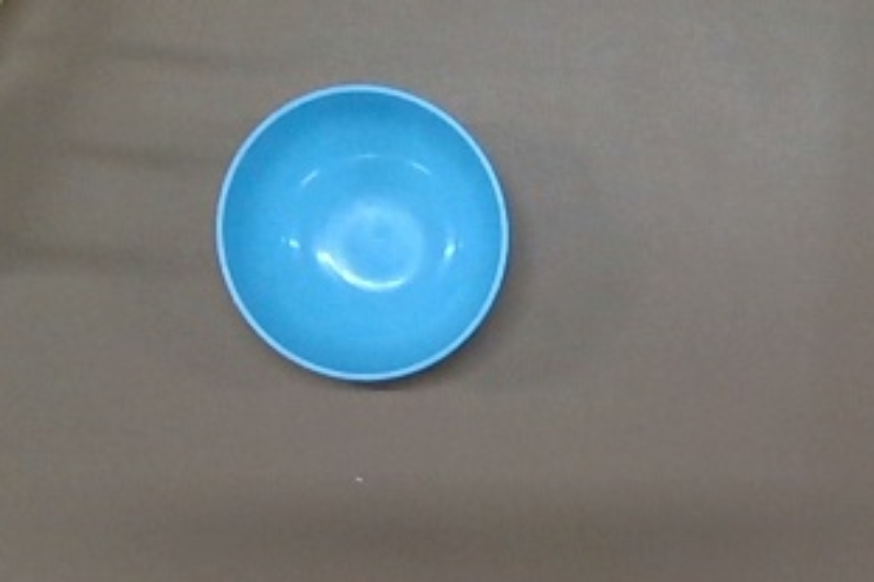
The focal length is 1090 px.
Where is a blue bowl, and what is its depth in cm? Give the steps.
Pixel: (363, 229)
Edges: (257, 127), (470, 339)
Size in pixels = √((470 − 257)² + (339 − 127)²) = 301 px
Real size ≈ 13.7 cm
Distance from the camera = focal length × real size / size in pixels = 1090 × 13.7 / 301 = 49.6 cm
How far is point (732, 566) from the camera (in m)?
0.578
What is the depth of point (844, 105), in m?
0.546
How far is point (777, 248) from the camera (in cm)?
55.5
